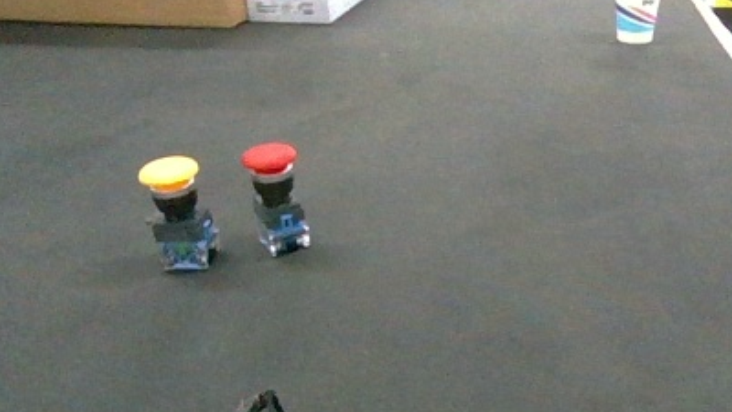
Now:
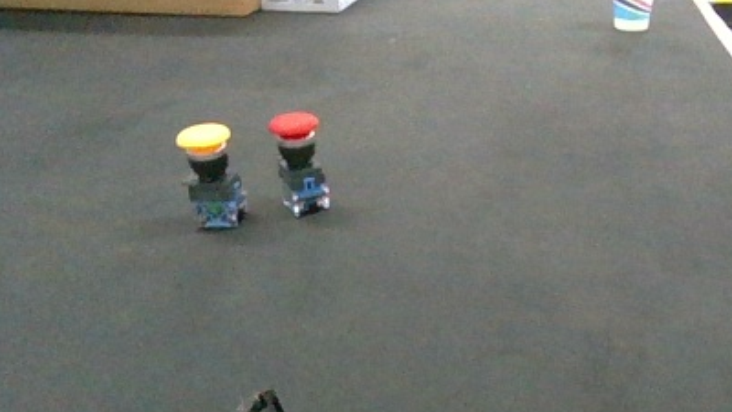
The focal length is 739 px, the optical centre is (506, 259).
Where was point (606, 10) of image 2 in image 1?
[608, 20]
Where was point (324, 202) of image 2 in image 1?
[304, 240]
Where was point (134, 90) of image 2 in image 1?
[108, 110]
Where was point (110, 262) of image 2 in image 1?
[65, 312]
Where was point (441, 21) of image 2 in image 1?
[436, 32]
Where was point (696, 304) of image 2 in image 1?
[714, 362]
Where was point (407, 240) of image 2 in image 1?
[394, 285]
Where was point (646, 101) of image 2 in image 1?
[653, 121]
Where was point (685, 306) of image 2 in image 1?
[702, 364]
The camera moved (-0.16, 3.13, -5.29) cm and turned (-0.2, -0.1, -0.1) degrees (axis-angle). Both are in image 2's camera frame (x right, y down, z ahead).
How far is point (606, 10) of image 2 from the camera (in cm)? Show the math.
In image 1: (608, 20)
Lens distortion: small
Without the rotation = (608, 20) rotated by (0.2, 0.1, 0.1) degrees = (610, 17)
Disparity in y = 17 - 10 = 7 px, too small to triangulate
Depth ≈ 127.3 cm
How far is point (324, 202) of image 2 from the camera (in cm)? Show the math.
In image 1: (304, 240)
Lens distortion: small
Without the rotation = (304, 240) rotated by (0.2, 0.1, 0.1) degrees = (305, 237)
Disparity in y = 237 - 202 = 35 px
Pixels from centre = 237 - 259 = -22 px
Depth = (focal length * move down - pixels from centre * move ahead) / disparity = (739 * 3.13 - (-22) * (-5.29)) / 35 = (2313.07 - 116.38) / 35 = 2196.69 / 35 = 62.8 cm
